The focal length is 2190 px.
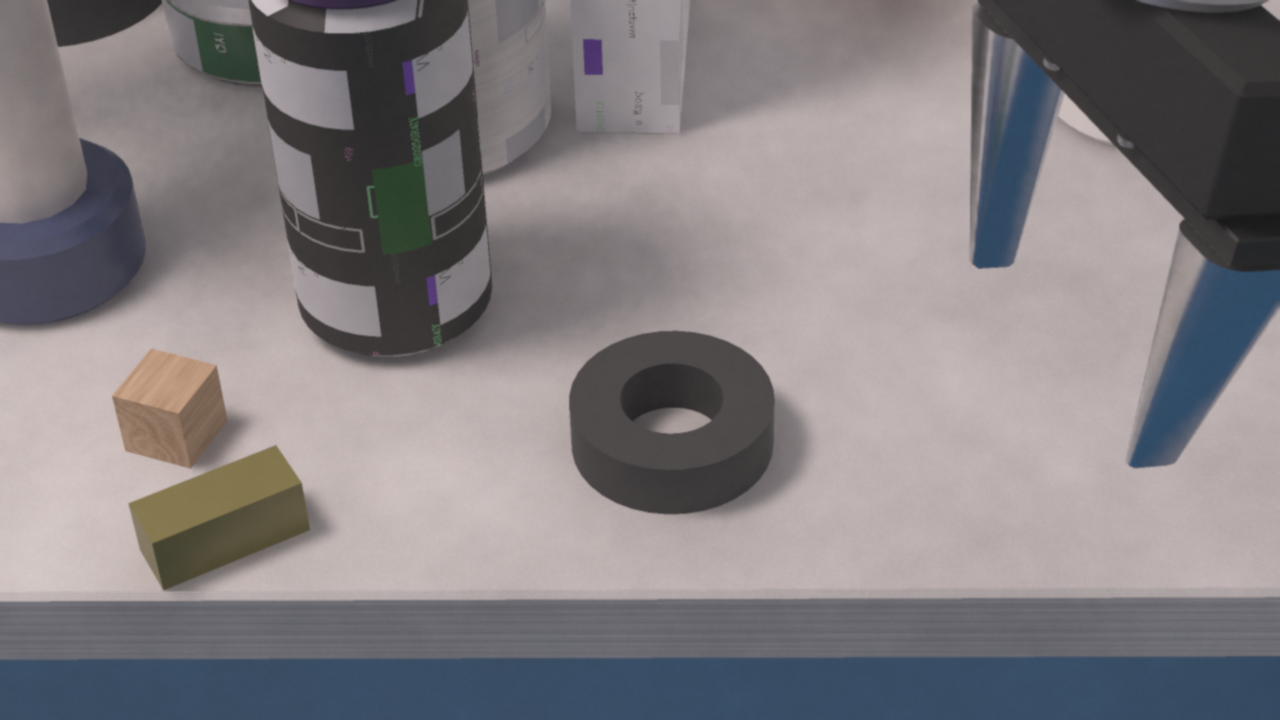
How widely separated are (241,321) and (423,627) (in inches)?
5.67

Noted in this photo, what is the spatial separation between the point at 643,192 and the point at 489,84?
2.69 inches

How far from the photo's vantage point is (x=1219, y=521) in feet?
2.16

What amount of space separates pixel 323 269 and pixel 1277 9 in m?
0.41

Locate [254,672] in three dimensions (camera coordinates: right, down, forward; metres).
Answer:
(-0.299, 0.242, 1.697)

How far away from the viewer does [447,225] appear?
69.0 cm

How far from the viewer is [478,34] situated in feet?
2.46

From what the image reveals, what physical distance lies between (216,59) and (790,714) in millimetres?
947

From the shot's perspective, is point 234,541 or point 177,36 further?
point 177,36

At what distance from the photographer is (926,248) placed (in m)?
0.76

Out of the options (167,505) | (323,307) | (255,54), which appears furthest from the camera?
(255,54)

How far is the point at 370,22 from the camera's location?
2.075ft

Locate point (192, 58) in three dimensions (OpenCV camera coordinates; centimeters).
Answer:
(-17.2, -11.6, 84.1)

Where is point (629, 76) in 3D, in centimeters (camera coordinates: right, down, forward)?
(-0.4, -10.3, 79.6)

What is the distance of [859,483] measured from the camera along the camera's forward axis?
67.4 cm

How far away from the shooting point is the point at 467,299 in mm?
716

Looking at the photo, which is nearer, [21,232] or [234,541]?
[234,541]

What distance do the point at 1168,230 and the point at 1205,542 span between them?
15.1 centimetres

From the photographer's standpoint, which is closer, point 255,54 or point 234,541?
point 234,541

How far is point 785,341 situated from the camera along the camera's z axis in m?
0.72

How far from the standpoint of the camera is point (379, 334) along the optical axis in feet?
2.32

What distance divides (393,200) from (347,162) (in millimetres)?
20

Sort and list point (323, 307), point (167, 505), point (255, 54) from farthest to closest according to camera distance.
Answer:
point (255, 54) > point (323, 307) > point (167, 505)
